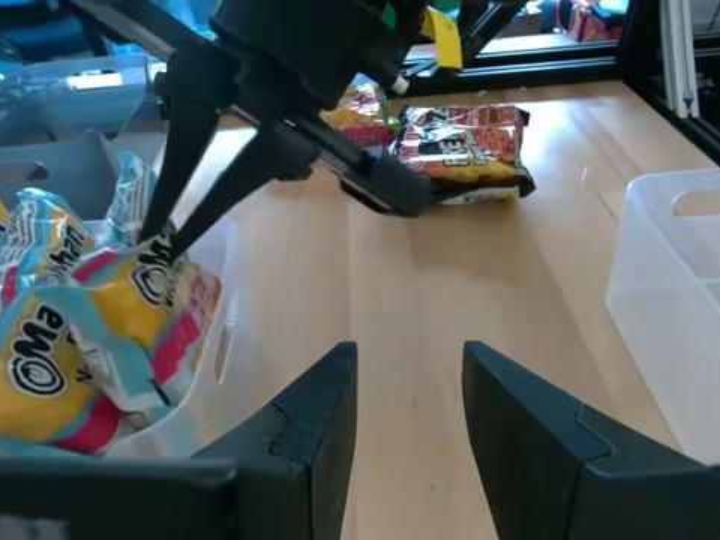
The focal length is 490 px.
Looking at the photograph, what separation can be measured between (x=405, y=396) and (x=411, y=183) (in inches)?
4.69

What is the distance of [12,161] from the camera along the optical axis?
369 millimetres

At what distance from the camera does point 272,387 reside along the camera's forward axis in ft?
0.928

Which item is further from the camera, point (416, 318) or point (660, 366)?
point (416, 318)

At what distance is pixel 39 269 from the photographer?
0.665 ft

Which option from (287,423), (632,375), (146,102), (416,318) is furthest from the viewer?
(146,102)

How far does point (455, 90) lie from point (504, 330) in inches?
14.34

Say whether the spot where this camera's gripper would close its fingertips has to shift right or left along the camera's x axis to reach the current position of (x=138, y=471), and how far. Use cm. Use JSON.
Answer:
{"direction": "left", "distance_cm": 2.7}

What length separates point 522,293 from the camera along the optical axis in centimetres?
32.4

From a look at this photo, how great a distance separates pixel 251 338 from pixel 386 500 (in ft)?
0.442

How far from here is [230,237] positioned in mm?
381

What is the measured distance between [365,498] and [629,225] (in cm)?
20.4

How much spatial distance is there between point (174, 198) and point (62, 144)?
0.728 ft

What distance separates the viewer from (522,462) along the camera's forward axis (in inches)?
2.85

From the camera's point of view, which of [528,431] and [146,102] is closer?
[528,431]

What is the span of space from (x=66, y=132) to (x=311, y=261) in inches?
14.59

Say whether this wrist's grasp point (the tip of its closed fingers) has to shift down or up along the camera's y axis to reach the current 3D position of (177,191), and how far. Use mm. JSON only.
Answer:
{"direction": "up", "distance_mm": 54}

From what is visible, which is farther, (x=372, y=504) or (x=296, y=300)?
(x=296, y=300)

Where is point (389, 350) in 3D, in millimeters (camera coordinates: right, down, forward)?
(18, 49, 297)

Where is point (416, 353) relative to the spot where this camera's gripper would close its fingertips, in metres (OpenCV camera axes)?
(0.023, 0.030, 0.184)

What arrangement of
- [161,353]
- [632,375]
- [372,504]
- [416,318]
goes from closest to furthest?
[161,353] → [372,504] → [632,375] → [416,318]

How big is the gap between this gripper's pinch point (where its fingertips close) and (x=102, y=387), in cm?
14.1

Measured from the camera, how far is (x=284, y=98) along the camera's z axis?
8.14 inches

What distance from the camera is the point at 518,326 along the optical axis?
30.3cm

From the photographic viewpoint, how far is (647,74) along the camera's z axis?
1.796ft

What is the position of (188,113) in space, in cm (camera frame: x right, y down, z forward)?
(-7.1, -6.5, 20.1)

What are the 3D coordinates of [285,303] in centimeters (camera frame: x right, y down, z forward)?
(-5.1, 2.3, 33.4)
